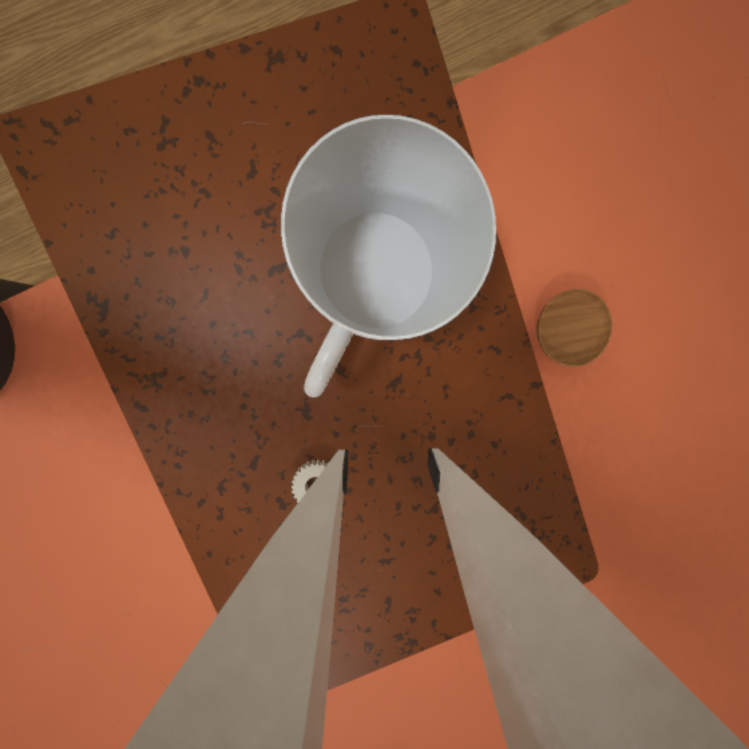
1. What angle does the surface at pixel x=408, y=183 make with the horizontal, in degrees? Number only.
83
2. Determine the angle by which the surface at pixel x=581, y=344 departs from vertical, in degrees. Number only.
90
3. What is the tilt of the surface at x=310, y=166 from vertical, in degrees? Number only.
1
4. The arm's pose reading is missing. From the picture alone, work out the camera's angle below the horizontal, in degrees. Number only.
83
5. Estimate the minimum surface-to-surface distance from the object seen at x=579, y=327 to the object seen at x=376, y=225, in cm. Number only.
7.2
